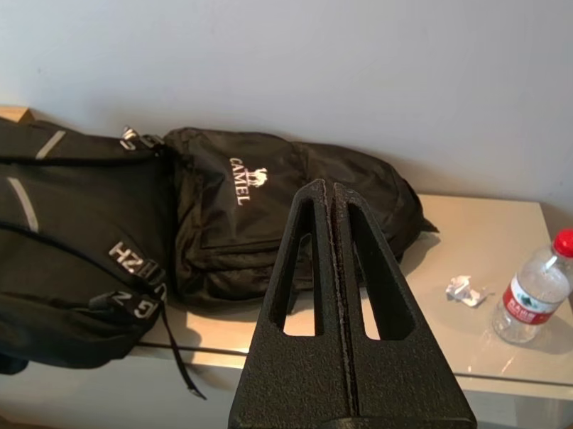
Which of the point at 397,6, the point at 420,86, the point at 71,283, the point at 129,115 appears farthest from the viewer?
the point at 129,115

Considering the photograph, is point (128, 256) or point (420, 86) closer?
point (128, 256)

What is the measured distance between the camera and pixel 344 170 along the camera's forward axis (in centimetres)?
71.6

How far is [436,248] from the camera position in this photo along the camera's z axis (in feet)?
2.428

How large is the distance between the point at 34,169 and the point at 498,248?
68.6 centimetres

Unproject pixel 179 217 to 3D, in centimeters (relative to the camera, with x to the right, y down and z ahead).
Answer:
(-16.6, 0.4, 71.5)

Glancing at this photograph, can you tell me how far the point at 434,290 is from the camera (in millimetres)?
688

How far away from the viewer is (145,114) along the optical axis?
0.775m

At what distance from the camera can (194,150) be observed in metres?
0.726

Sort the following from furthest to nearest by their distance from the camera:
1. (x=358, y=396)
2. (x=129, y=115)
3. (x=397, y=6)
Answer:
(x=129, y=115) > (x=397, y=6) > (x=358, y=396)

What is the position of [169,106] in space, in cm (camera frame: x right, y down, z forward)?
(-19.3, -17.7, 75.6)

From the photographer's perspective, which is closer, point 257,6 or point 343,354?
point 343,354

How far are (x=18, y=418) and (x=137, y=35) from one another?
0.956 m

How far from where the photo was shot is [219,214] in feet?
2.217

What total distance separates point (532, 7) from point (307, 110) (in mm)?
333

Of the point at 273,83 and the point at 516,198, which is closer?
the point at 273,83

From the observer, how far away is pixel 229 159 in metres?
0.705

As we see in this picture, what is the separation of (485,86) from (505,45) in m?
0.066

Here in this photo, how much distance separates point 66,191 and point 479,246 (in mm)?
614

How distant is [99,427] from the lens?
1041mm

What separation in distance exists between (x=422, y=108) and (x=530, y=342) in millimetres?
369

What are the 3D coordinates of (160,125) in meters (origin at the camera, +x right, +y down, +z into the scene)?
(-0.217, -0.152, 0.790)

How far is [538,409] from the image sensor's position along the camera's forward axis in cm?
60.9
